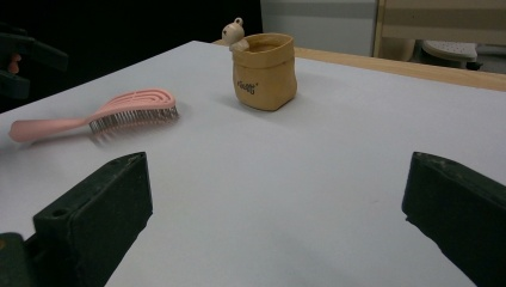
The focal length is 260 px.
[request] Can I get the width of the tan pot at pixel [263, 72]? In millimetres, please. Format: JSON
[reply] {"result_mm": 75}
